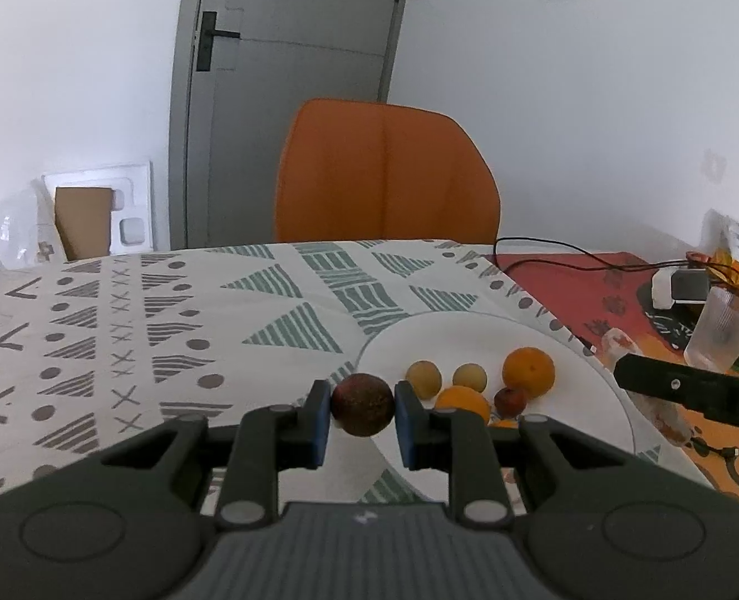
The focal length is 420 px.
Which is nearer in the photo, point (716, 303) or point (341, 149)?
point (716, 303)

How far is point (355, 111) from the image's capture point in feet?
2.353

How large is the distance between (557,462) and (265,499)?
0.055 m

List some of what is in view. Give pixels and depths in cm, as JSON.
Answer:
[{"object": "dark red fruit", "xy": [361, 402], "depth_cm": 13.1}]

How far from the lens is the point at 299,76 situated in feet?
4.679

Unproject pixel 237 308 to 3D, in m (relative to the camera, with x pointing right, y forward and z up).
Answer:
(-0.116, 0.352, -0.008)

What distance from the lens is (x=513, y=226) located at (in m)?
1.112

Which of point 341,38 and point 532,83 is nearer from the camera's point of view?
point 532,83

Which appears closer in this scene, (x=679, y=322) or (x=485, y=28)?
(x=679, y=322)

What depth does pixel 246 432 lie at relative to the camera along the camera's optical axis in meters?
0.086

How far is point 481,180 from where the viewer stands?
0.800 m

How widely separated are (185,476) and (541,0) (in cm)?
125.8

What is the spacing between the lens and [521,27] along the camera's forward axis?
0.932 metres

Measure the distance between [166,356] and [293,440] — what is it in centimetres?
22.9

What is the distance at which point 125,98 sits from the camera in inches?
46.31

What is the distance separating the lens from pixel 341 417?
13.2 cm

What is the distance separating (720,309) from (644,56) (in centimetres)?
63.5

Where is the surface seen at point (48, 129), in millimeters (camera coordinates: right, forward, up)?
(-1179, 1082, 620)
